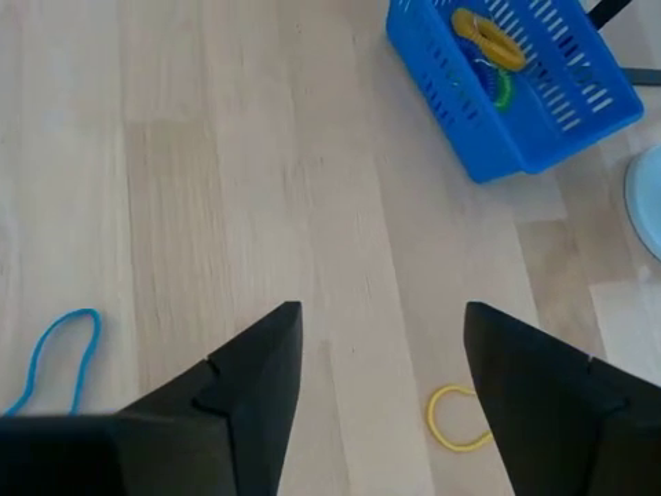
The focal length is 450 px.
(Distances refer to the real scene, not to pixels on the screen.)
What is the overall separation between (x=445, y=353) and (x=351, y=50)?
20.3 centimetres

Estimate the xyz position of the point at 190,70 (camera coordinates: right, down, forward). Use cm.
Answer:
(-8.0, -10.2, 25.9)

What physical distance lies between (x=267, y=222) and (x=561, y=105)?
0.746ft

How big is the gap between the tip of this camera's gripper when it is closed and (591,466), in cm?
5.4

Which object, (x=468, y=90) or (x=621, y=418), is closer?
(x=621, y=418)

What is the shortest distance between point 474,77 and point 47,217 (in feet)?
0.76

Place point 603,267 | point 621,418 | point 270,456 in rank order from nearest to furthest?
point 621,418
point 270,456
point 603,267

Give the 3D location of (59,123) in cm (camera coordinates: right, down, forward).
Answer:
(-13.9, -6.4, 23.3)

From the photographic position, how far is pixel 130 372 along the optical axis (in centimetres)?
21.3

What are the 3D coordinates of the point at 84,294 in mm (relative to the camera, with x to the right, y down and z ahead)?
(-117, 22, 217)

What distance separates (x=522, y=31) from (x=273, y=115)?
0.640ft

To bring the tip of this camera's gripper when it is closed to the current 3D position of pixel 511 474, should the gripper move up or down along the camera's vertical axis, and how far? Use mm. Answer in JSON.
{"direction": "down", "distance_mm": 26}

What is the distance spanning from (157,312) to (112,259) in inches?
1.34

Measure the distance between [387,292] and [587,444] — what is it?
197 mm

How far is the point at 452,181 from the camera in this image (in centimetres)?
29.0

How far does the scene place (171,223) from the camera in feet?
0.77

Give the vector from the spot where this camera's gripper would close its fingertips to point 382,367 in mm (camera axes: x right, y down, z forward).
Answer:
(14, 48, 137)

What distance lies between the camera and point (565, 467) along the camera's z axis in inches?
2.61

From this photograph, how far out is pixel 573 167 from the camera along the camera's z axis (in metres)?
0.32

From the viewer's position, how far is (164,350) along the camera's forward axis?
22.0cm

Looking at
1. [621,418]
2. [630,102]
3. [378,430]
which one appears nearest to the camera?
[621,418]

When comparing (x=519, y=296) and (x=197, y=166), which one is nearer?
(x=197, y=166)

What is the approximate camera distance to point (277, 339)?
0.270 ft

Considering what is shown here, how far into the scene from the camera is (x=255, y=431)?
6.9 centimetres

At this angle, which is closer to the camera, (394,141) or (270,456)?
(270,456)

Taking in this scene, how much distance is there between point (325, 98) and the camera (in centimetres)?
27.9

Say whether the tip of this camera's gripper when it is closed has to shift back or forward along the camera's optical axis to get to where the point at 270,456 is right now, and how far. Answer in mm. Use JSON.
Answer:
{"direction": "back", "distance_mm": 30}
